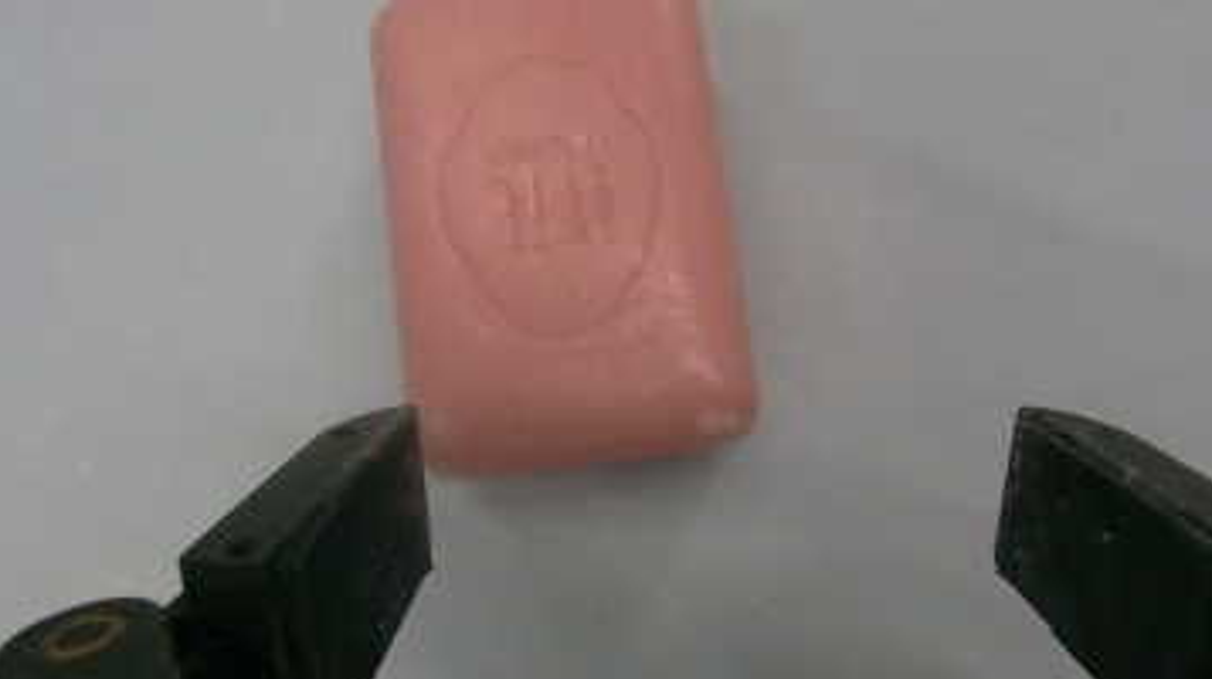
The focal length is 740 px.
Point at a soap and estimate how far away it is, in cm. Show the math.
Position in the image: (561, 239)
Opposite edges: (392, 244), (726, 207)
Size in pixels = √((726 - 392)² + (244 - 207)²) = 336 px
Real size ≈ 5.1 cm
Distance from the camera = focal length · real size / size in pixels = 740 · 5.1 / 336 = 11.2 cm
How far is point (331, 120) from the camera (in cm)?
13.9
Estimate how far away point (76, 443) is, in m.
0.135
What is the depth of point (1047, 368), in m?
0.127
